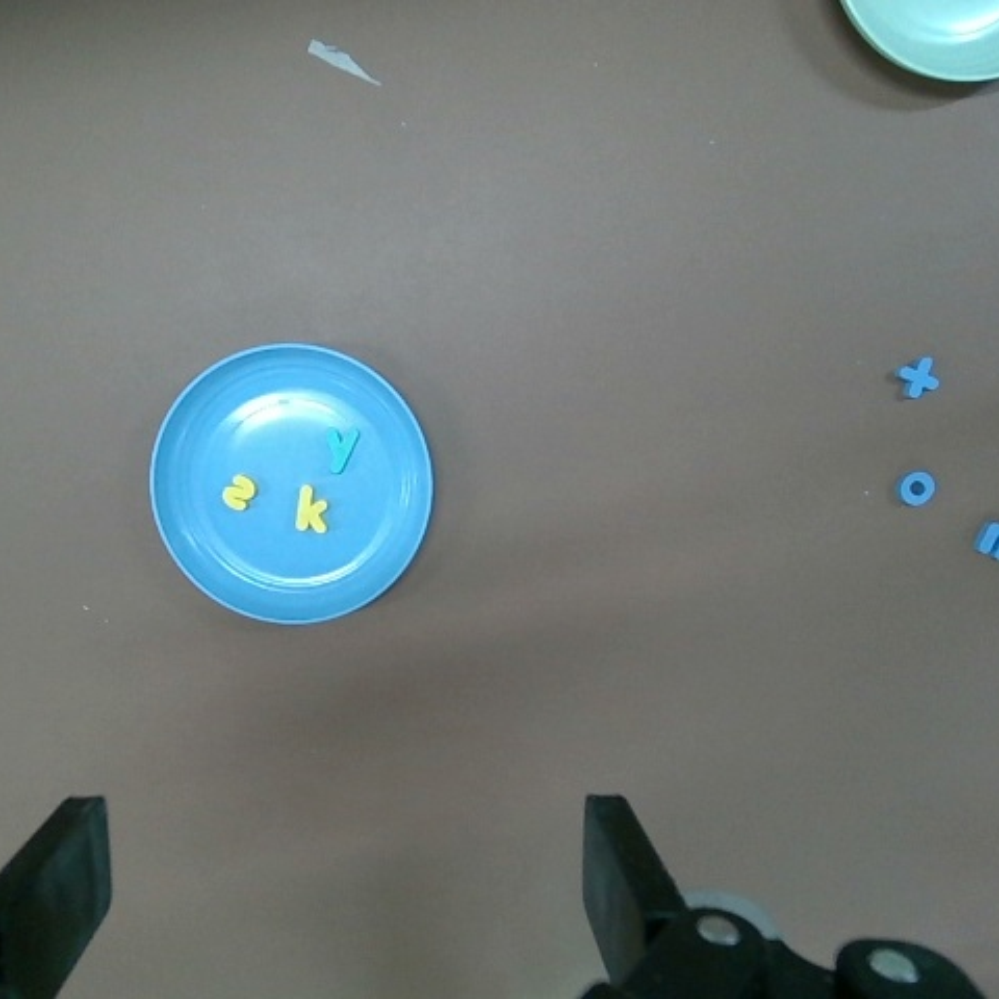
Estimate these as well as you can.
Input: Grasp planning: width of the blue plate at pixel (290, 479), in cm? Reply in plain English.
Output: To fit around the blue plate at pixel (290, 479), the fingers should spread 19.8 cm.
